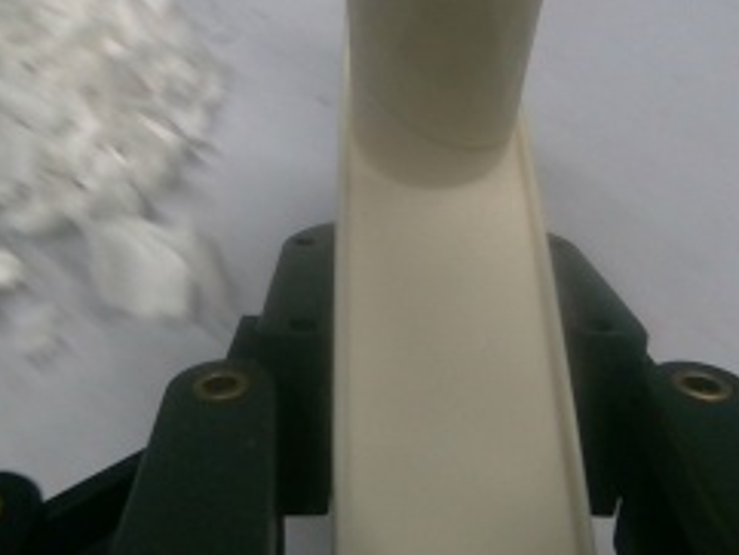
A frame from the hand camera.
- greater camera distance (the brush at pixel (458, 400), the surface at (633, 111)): The surface at (633, 111)
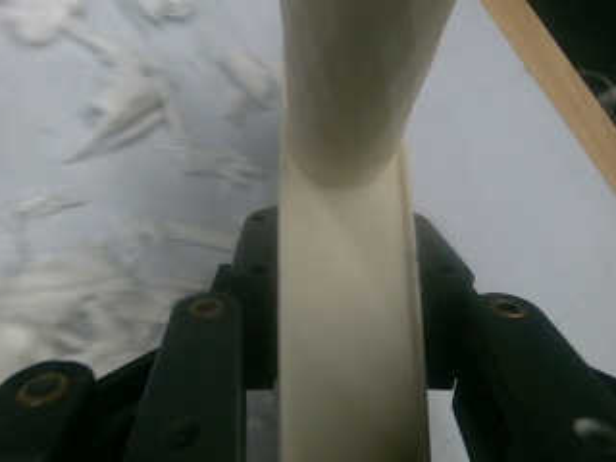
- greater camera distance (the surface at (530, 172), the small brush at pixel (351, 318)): The surface at (530, 172)
